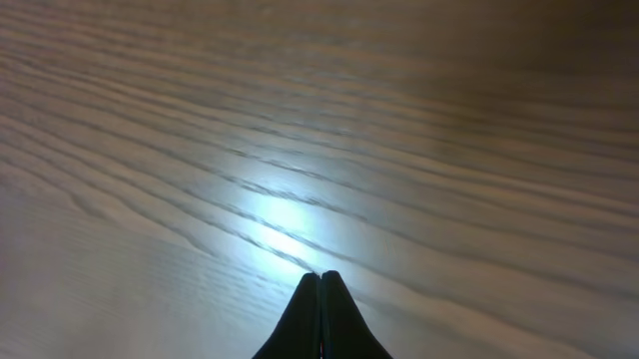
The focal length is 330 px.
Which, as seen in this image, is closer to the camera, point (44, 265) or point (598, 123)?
point (598, 123)

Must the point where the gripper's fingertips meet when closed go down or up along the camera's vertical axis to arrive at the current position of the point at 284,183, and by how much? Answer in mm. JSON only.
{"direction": "up", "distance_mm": 32}

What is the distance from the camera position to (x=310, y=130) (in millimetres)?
152

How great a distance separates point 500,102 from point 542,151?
1.01 inches

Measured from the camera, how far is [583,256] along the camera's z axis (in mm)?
134

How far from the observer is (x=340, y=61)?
0.14 m

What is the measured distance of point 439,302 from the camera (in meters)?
0.16

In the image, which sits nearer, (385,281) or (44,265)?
(385,281)

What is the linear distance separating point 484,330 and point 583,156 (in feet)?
0.30

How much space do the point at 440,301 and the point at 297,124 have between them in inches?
4.41

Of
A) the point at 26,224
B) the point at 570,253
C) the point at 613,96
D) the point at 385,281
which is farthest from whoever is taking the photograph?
the point at 26,224

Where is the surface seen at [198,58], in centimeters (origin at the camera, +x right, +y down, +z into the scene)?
(-5.8, -5.8, 15.7)

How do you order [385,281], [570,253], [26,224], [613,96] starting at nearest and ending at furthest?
[613,96]
[570,253]
[385,281]
[26,224]

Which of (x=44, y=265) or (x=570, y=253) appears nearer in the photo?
(x=570, y=253)

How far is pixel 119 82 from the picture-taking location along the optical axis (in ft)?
0.57

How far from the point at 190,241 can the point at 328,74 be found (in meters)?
0.13

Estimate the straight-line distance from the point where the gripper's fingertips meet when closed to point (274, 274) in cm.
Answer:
9.6

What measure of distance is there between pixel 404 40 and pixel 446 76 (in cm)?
2.2

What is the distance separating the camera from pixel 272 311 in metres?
0.19

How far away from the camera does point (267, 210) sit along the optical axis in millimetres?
173

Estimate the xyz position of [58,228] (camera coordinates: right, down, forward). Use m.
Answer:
(-0.185, 0.037, 0.230)

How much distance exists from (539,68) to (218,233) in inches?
6.77

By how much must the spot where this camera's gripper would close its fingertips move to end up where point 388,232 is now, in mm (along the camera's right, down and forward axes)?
(35, -8, 61)

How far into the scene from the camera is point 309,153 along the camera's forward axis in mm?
156

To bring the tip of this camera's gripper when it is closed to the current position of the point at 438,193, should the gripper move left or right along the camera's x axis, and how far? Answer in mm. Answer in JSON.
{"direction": "right", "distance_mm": 54}

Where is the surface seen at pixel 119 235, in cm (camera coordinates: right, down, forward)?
(-13.1, 3.8, 21.3)

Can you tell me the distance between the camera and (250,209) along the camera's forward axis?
0.578 feet
